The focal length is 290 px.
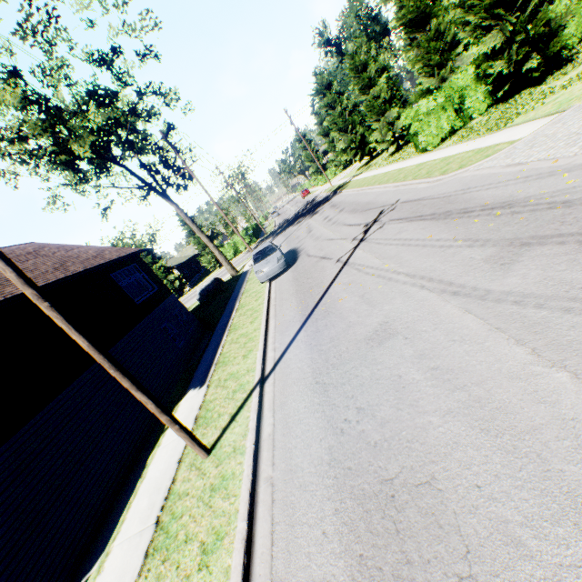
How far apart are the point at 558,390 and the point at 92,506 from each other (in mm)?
11389

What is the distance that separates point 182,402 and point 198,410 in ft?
5.12

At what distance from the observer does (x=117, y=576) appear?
4719mm

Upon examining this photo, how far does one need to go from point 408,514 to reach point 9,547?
29.9ft

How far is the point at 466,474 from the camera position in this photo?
2984mm

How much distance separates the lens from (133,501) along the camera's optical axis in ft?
20.5

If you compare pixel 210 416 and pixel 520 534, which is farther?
pixel 210 416

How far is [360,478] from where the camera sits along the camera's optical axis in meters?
3.65

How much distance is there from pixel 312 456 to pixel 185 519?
2.45 m

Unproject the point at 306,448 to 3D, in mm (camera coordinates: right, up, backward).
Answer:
(238, -2501, -4613)

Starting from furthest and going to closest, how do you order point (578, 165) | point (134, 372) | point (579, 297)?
1. point (134, 372)
2. point (578, 165)
3. point (579, 297)

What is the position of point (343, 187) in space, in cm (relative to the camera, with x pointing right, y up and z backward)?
(572, 1129, -3183)

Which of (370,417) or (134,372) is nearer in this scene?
(370,417)

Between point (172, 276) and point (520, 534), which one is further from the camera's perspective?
point (172, 276)

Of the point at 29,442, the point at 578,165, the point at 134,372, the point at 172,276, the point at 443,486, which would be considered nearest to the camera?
the point at 443,486

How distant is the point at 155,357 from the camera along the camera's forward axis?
14.5 meters

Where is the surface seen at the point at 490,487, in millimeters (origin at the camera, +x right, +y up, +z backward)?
(1900, -1874, -2770)

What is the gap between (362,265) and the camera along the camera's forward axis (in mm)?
9516

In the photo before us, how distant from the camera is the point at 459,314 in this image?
4934 mm

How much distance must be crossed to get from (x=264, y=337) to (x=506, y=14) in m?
19.3

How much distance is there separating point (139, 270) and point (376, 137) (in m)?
24.1

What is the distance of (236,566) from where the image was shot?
3.59 meters

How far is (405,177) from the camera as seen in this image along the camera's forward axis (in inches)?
638
